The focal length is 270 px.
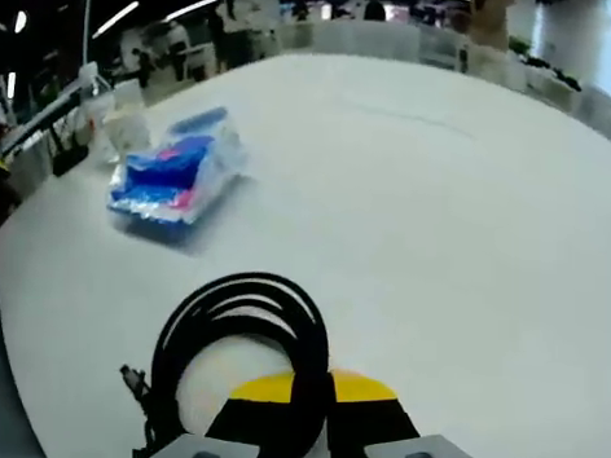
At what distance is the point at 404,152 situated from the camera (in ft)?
0.945

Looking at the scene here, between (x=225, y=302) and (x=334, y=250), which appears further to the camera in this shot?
(x=334, y=250)

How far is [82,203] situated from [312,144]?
322 mm

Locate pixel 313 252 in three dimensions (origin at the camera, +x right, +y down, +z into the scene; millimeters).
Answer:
(6, 17, 190)

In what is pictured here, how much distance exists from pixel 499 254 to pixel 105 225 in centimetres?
37.2

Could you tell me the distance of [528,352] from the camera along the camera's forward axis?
0.376 ft

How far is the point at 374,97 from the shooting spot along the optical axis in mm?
443

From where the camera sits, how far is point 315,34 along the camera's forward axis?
95.2cm

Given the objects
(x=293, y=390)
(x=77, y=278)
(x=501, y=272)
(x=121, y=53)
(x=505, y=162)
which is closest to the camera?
(x=293, y=390)

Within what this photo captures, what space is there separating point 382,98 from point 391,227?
33.6 cm

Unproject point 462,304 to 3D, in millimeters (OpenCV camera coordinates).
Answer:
(99, 46, 148)

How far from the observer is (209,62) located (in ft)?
11.123

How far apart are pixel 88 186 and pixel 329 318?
40.1cm

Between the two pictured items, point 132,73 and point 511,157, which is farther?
point 132,73

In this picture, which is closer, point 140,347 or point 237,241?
point 140,347

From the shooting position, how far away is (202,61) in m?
3.374

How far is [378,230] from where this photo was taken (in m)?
0.200

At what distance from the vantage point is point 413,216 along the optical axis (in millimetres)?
209

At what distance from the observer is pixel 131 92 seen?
4.728 ft

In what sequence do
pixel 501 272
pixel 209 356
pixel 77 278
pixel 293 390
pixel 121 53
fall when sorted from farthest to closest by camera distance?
pixel 121 53 > pixel 77 278 > pixel 501 272 > pixel 209 356 > pixel 293 390

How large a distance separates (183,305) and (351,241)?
0.405 feet

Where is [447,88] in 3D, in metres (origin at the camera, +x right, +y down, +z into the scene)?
(0.334, -0.341, 0.528)

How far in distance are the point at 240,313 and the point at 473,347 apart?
0.140 metres
